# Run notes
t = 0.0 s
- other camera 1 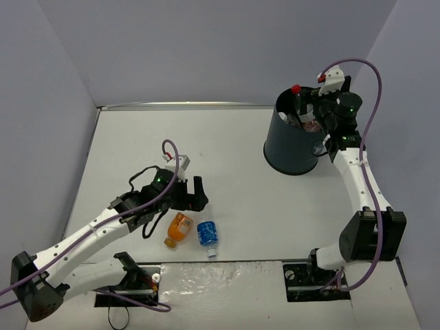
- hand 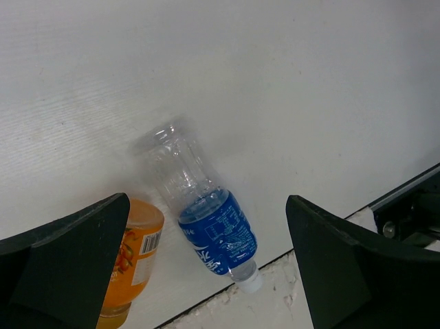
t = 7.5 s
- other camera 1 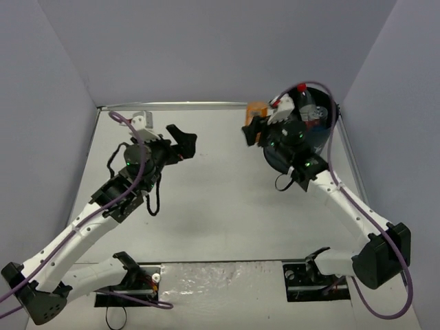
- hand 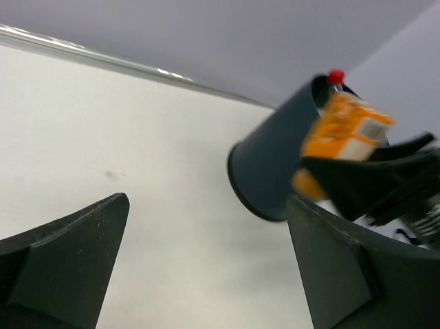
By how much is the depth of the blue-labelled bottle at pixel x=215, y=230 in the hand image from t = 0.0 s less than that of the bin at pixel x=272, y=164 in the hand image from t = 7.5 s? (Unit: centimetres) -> 27.1cm.
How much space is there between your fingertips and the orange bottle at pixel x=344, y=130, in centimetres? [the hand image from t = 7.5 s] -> Roughly 19.0cm.
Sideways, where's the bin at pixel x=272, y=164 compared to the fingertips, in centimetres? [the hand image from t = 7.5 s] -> Right by 11.1cm.
